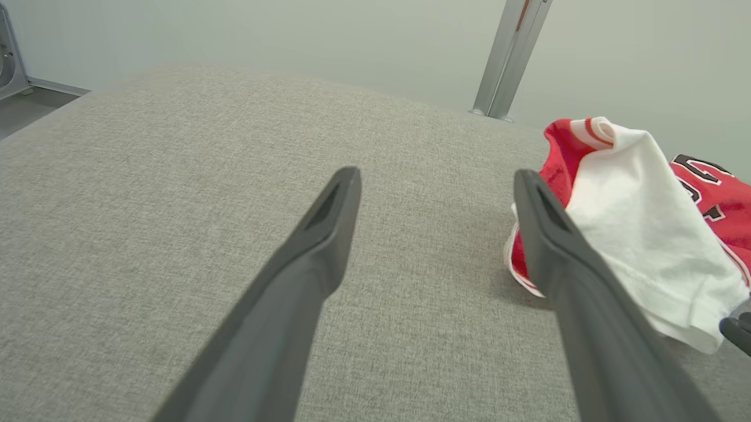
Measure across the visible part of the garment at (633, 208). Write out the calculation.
Actual span: about 14.1 cm
Opposite edges: (571, 121), (718, 327)
Span in the image = sqrt((718 - 571)^2 + (327 - 121)^2) = 253 px
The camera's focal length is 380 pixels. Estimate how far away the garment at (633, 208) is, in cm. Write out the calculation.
Depth = focal length * actual span / span in the image = 380 * 14.1 / 253 = 21.2 cm
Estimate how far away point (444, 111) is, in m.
0.443
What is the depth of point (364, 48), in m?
0.729
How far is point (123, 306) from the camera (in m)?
0.183
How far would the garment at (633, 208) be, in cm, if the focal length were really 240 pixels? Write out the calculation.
Depth = focal length * actual span / span in the image = 240 * 14.1 / 253 = 13.4 cm
